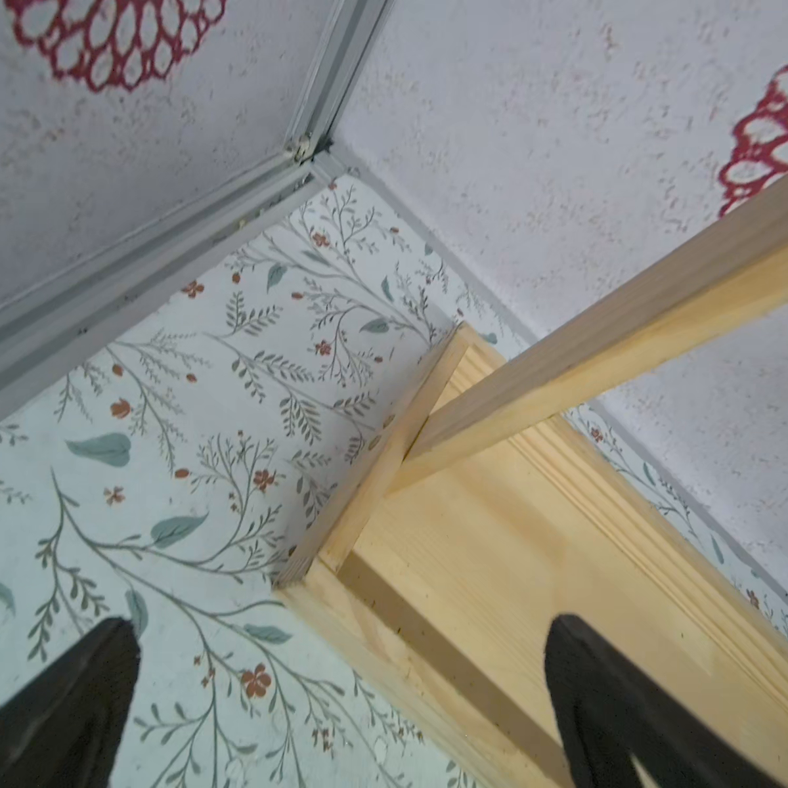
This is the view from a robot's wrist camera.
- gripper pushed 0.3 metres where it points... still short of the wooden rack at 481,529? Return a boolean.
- false
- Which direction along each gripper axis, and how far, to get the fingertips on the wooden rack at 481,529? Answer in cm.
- Move the gripper 10.0 centimetres to the right, 15.5 centimetres down and 19.5 centimetres forward.
